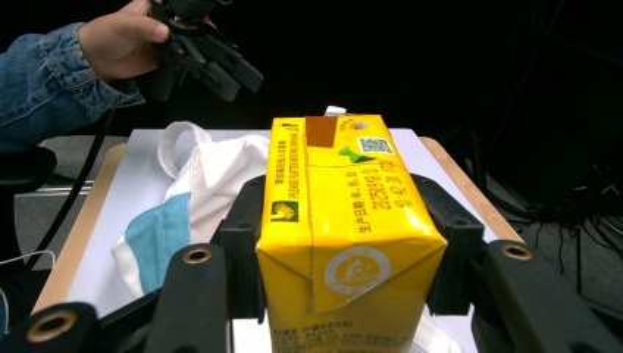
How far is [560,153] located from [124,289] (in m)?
1.615

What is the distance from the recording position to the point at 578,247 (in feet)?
4.532

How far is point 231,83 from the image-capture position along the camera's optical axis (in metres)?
0.337

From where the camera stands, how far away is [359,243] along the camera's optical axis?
0.065 metres

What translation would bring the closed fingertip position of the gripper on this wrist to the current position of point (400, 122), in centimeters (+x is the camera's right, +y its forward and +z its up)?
(41.2, 139.0, 25.8)

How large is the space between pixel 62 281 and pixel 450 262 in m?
0.385

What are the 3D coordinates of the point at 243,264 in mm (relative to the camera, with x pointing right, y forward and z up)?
(-15, 70, -19)

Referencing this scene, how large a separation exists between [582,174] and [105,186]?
5.462 ft

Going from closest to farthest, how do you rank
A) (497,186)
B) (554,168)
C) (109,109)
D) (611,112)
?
1. (109,109)
2. (611,112)
3. (554,168)
4. (497,186)

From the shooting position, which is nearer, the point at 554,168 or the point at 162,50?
the point at 162,50

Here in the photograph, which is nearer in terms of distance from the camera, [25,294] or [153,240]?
[153,240]

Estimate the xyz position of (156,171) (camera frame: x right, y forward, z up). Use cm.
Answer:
(-21.8, 44.9, 0.7)

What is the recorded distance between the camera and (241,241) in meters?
0.068

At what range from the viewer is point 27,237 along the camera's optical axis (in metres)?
1.129

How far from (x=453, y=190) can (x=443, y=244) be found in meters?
0.471

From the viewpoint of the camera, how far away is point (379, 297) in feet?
0.251

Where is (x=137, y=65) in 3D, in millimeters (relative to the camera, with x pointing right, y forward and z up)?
(-212, 387, 135)

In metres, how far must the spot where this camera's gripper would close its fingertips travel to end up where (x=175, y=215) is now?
0.182

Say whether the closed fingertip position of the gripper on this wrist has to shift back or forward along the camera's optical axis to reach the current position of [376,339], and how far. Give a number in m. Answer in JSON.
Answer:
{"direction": "back", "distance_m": 0.022}

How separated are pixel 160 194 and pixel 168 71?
6.15 inches

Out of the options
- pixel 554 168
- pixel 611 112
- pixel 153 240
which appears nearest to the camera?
pixel 153 240

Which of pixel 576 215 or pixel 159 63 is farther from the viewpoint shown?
pixel 576 215

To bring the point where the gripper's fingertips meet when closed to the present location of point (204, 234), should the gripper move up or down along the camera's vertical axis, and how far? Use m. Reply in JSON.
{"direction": "down", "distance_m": 0.057}

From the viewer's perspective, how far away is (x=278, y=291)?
73 mm

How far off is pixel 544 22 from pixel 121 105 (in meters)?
1.440

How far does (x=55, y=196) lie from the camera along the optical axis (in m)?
1.273

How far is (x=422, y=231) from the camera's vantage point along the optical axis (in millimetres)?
68
